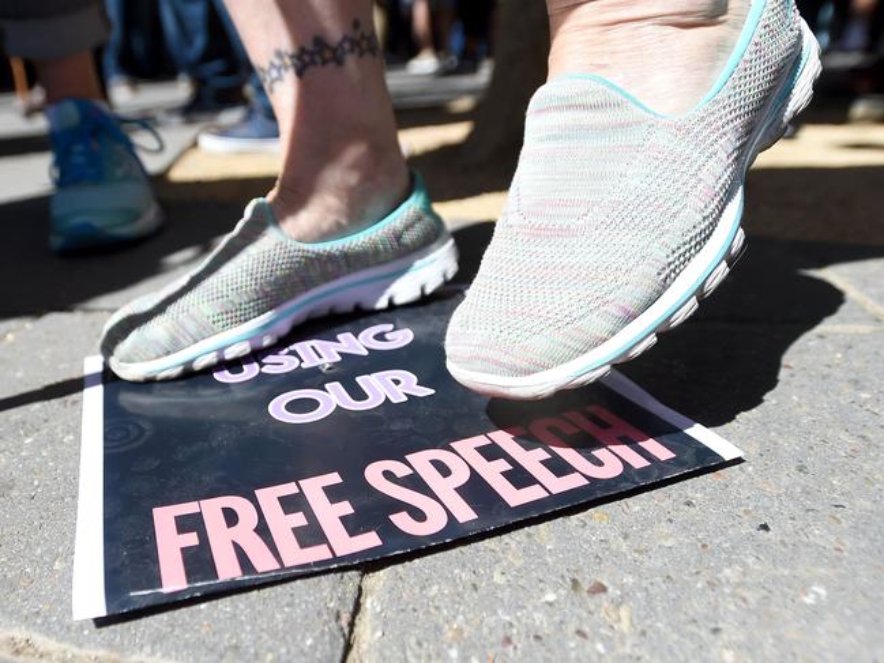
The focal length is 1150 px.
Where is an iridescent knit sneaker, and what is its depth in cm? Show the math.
Position in the image: (278, 287)
Edge pixels: (101, 347), (447, 230)
Apparent span = √((447 - 101)² + (347 - 230)²) = 365 px
Physical span ≈ 22.8 cm
Depth = focal length · physical span / apparent span = 1150 · 22.8 / 365 = 71.8 cm
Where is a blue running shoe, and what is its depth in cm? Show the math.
Position in the image: (97, 181)
Edge pixels: (76, 100), (111, 244)
Apparent span = √((111 - 76)² + (244 - 100)²) = 148 px
Physical span ≈ 12.5 cm
Depth = focal length · physical span / apparent span = 1150 · 12.5 / 148 = 97.1 cm
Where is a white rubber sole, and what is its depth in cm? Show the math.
Position in the image: (693, 271)
Edge pixels: (533, 399), (819, 48)
Apparent span = √((819 - 533)² + (399 - 48)²) = 453 px
Physical span ≈ 23.9 cm
Depth = focal length · physical span / apparent span = 1150 · 23.9 / 453 = 60.7 cm
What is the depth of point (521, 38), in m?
1.120
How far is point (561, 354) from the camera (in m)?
0.587
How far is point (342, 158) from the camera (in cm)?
74.2
